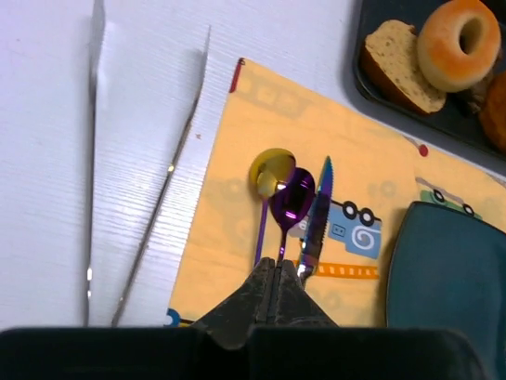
(1) How far should you strafe to line up with the toast slice near 388,62 in cm? Number only. Positive means right.
Solution: +10.8
(2) How far sideways must you move the gripper to be aligned with the doughnut in cm? Number only. Use signs: + is right.
Solution: +17.9
(3) What is the projected distance from the fingertips to the toast slice near 388,62 along the approach direction in cm? Number only.
Solution: 29.8
(4) how far forward must the claw go to be level with the doughnut
[cm] Number only.
Solution: 30.5
